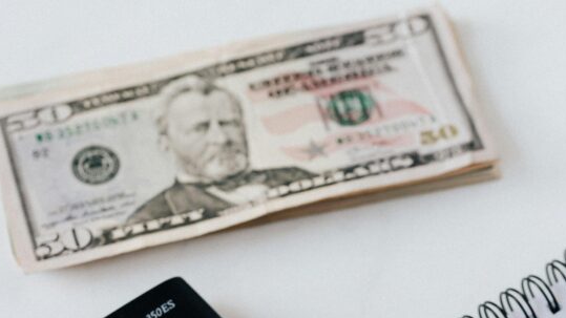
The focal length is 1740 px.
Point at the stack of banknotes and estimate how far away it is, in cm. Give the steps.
Location: (231, 134)
Endpoints: (3, 183), (468, 88)
Apparent size = √((468 - 3)² + (183 - 88)²) = 475 px
Physical size ≈ 16.5 cm
Distance from the camera = focal length · physical size / apparent size = 1740 · 16.5 / 475 = 60.4 cm
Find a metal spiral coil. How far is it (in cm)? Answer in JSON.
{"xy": [526, 296], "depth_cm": 54.9}
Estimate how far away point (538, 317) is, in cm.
54.4
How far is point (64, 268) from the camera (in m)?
0.578
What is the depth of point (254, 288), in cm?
57.0
